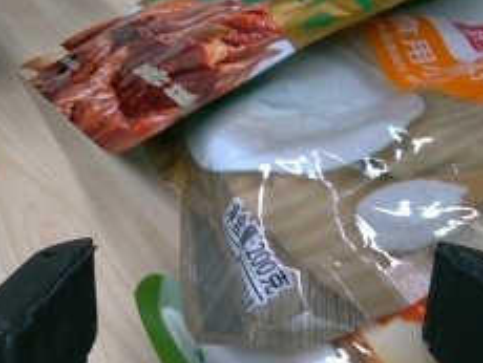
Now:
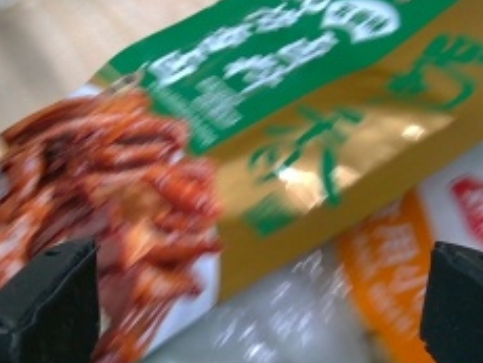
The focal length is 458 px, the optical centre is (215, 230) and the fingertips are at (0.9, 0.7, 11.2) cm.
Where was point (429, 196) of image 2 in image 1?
[438, 27]
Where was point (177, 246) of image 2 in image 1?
[249, 46]
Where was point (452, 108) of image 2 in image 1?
out of view
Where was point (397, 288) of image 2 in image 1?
[426, 74]
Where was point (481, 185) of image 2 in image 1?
[477, 25]
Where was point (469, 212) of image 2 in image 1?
[472, 39]
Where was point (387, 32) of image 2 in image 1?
out of view
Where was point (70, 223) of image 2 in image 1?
[150, 56]
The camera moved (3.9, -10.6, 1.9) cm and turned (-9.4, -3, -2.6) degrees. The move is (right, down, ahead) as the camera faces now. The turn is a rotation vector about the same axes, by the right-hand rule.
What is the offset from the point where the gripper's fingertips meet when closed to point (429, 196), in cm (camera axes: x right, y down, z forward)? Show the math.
Match in image 1: (438, 27)
Lens distortion: small
With the camera's turn undone = (438, 27) rotated by (9.4, 3, 2.6) degrees = (503, -66)
Parallax in y = -66 - 196 = -262 px
Pixels from centre = -66 - 230 = -296 px
Depth = (focal length * move down - pixels from centre * move ahead) / parallax = (458 * (-10.6) - (-296) * 1.9) / (-262) = (-4854.8 - (-562.4)) / (-262) = -4292.4 / (-262) = 16.4 cm
Right of the camera = (x - centre x) * depth / focal length = (429 - 215) * 16.4 / 458 = 7.7 cm
Down from the camera = (y - centre y) * depth / focal length = (196 - 230) * 16.4 / 458 = -1.2 cm
Offset = (right, down, depth) - fingertips = (7.7, -1.2, 16.4) - (0.9, 0.7, 11.2) = (6.8, -1.9, 5.2) cm
Between the fingers? no
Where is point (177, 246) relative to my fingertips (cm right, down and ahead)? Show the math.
Match in image 1: (249, 46)
Lens distortion: small
With the camera's turn undone = (249, 46) rotated by (9.4, 3, 2.6) degrees = (288, -47)
Parallax in y = -47 - 246 = -293 px
Pixels from centre = -47 - 230 = -277 px
Depth = (focal length * move down - pixels from centre * move ahead) / parallax = (458 * (-10.6) - (-277) * 1.9) / (-293) = (-4854.8 - (-526.3)) / (-293) = -4328.5 / (-293) = 14.8 cm
Right of the camera = (x - centre x) * depth / focal length = (177 - 215) * 14.8 / 458 = -1.2 cm
Down from the camera = (y - centre y) * depth / focal length = (246 - 230) * 14.8 / 458 = 0.5 cm
Offset = (right, down, depth) - fingertips = (-1.2, 0.5, 14.8) - (0.9, 0.7, 11.2) = (-2.1, -0.2, 3.6) cm
Between the fingers? no
